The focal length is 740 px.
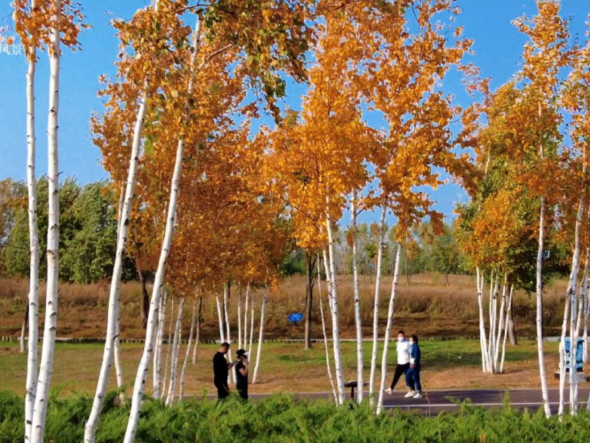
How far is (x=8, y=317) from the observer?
1648 inches

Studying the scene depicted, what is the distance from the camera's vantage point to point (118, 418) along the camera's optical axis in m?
8.24

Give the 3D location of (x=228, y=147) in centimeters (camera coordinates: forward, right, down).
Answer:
(1277, -115, -127)

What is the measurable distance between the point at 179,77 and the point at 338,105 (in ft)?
17.5

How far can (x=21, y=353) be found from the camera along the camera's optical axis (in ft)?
100.0

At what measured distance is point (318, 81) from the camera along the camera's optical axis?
11003mm

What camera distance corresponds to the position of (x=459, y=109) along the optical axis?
11067mm

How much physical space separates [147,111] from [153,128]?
223cm

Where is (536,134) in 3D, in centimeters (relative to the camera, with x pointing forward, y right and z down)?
(1144, 376, -136)

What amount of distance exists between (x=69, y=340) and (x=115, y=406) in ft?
89.5

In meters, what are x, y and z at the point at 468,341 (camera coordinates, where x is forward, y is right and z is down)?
(35.30, 8.32, 5.76)

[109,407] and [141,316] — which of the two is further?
[141,316]

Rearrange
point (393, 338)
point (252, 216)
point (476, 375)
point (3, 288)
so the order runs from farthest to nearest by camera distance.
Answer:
point (3, 288), point (393, 338), point (476, 375), point (252, 216)

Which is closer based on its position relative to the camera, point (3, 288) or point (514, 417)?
point (514, 417)

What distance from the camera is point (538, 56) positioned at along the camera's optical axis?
11.1 metres

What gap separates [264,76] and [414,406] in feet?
40.5

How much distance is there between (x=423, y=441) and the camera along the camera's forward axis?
7684mm

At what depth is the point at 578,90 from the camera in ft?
36.0

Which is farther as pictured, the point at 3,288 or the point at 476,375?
the point at 3,288

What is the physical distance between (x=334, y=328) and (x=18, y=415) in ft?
14.8

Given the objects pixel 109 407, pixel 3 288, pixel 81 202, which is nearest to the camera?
pixel 109 407

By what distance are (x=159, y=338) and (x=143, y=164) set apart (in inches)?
127

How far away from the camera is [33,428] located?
5307 mm
